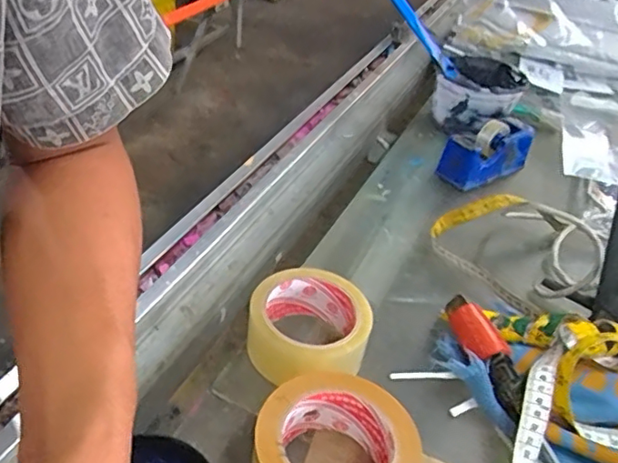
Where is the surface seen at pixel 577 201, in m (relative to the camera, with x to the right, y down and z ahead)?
(0.344, -0.038, 0.776)

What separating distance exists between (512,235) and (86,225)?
0.542 meters

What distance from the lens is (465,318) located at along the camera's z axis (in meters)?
0.520

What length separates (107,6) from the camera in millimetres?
293

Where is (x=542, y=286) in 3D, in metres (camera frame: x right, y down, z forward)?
(0.238, 0.058, 0.615)

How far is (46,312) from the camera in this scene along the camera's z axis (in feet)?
0.884

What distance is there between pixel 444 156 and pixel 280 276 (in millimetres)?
356

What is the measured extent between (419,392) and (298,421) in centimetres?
12.0

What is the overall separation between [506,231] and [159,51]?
505 millimetres

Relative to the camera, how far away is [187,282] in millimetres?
551

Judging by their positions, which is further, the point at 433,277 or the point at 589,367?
the point at 433,277

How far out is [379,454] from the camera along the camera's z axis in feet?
1.416

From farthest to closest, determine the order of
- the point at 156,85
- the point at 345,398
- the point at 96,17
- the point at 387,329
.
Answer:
the point at 387,329, the point at 345,398, the point at 156,85, the point at 96,17

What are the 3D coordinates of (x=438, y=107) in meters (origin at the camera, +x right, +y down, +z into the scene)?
(0.188, -0.182, 0.874)

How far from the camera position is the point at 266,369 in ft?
1.583

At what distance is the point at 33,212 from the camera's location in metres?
0.313

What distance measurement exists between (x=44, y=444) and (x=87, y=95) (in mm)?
178

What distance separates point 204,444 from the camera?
432 mm

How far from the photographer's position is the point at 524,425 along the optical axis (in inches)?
17.41

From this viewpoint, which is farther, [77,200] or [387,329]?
[387,329]

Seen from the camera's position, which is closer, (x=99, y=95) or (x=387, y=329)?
(x=99, y=95)

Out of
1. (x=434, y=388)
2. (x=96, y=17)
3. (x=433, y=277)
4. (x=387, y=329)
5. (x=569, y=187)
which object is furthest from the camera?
(x=569, y=187)

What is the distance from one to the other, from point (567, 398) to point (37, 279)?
40.1 cm
